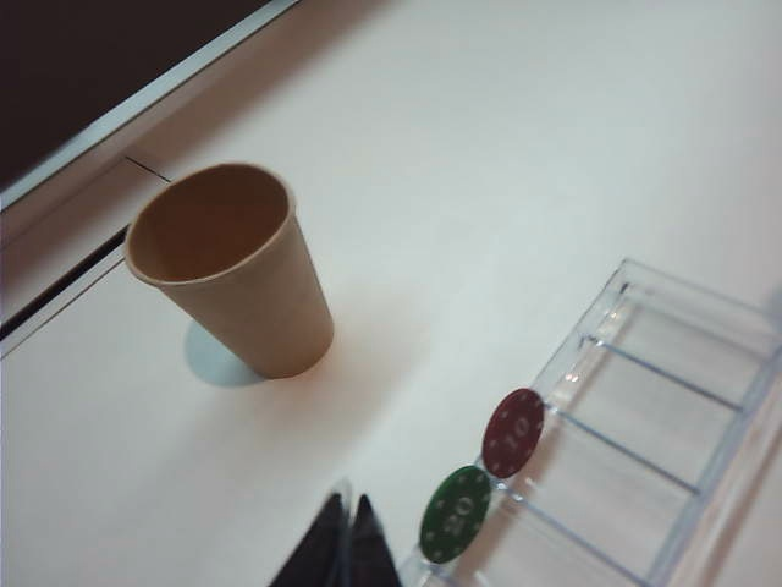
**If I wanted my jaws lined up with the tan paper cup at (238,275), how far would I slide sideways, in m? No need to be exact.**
left by 0.06 metres

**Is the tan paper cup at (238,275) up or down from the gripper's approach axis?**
down

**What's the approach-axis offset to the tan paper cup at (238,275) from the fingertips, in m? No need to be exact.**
0.13 metres

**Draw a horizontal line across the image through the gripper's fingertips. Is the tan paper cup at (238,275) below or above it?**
above

